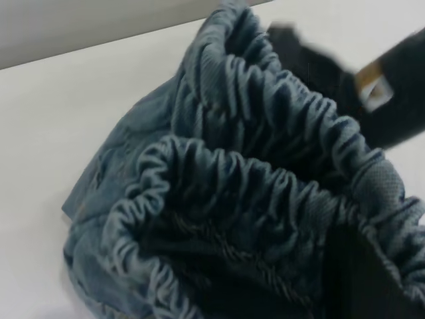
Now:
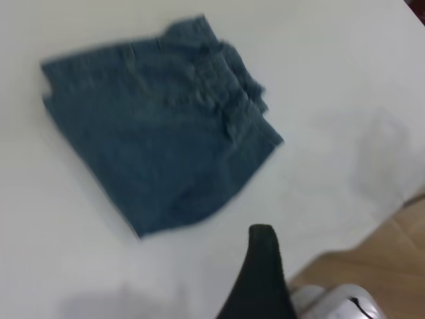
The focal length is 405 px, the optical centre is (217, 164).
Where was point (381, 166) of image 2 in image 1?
out of view
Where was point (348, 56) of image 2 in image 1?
out of view
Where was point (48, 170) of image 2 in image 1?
out of view
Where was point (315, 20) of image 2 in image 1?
out of view
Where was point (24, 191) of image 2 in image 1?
out of view
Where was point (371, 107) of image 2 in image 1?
out of view
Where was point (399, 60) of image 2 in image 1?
out of view
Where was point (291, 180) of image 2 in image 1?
out of view
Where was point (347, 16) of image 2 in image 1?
out of view
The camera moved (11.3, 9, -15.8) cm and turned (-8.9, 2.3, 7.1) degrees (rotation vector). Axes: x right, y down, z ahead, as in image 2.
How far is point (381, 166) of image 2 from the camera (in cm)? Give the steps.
Same point in image 1: out of view, so can't triangulate
Depth ≈ 67.9 cm
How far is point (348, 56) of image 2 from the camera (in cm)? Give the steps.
Same point in image 1: out of view, so can't triangulate
Depth ≈ 70.5 cm
